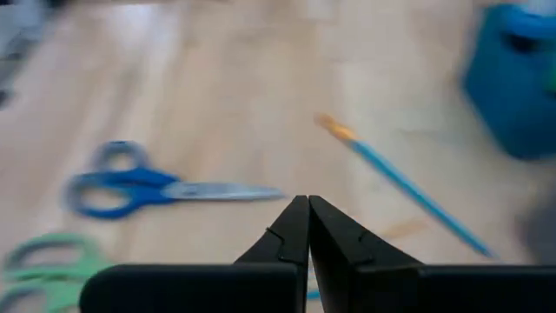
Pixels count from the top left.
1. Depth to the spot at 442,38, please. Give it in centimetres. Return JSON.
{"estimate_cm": 31.9}
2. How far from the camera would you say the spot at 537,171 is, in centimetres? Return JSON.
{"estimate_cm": 22.3}
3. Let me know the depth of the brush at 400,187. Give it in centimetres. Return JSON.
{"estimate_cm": 22.8}
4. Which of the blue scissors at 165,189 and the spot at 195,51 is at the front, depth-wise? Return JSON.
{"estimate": "blue scissors at 165,189"}
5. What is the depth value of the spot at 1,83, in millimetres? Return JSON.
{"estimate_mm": 354}
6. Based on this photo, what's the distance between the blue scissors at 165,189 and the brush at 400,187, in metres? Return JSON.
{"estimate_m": 0.198}
